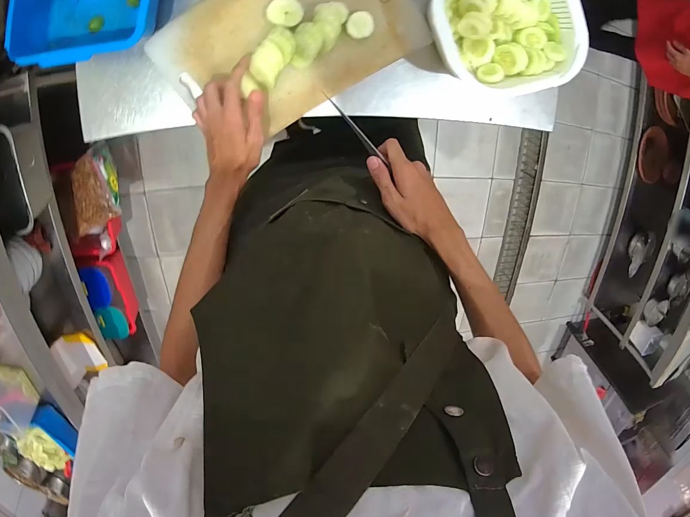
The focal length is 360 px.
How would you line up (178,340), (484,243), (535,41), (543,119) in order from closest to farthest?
(178,340) → (535,41) → (543,119) → (484,243)

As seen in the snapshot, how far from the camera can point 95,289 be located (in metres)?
1.155

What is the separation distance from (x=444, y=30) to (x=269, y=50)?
0.221m

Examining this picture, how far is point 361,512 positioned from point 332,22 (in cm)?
49.6

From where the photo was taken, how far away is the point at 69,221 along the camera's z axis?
96.7 cm

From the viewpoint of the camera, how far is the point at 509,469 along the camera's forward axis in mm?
192

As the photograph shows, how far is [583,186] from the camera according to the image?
64.92 inches

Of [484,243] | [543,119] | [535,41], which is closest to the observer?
[535,41]

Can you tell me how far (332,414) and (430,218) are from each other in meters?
0.306

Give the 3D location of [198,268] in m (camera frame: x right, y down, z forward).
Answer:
(-0.177, 0.013, 0.417)

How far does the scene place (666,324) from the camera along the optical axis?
58.72 inches

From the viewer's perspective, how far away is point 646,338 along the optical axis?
138.9cm

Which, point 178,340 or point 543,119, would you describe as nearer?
point 178,340

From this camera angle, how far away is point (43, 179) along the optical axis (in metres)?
0.709

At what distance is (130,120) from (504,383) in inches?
22.48

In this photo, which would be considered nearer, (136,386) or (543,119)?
(136,386)

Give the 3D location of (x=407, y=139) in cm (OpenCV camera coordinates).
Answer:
(13.7, -26.0, 75.6)

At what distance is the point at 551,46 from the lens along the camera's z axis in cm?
42.3

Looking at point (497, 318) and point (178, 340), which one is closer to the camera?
point (178, 340)

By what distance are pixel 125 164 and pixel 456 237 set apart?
133.1cm

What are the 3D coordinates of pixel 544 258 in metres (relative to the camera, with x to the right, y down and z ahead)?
(1.137, -0.002, 1.843)

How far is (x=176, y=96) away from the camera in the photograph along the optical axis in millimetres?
435

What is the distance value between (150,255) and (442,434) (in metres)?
1.557
